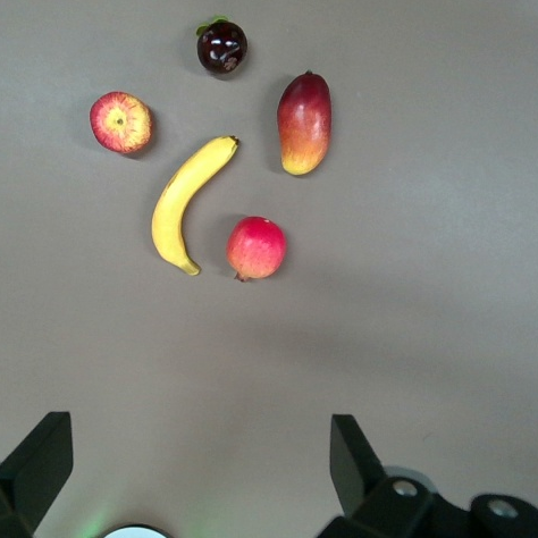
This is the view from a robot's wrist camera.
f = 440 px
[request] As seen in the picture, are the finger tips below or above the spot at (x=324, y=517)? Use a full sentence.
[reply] In the picture, the finger tips are above the spot at (x=324, y=517).
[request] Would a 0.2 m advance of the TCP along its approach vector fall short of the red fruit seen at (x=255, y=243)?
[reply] Yes.
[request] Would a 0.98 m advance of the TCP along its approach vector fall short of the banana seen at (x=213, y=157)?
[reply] No.
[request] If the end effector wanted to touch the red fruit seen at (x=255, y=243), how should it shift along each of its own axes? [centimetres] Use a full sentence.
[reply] You'd move 4.4 cm to the right, 6.2 cm up and 39.1 cm forward.
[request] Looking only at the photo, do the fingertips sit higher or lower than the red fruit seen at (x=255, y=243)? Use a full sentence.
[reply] The fingertips are lower in the photo.
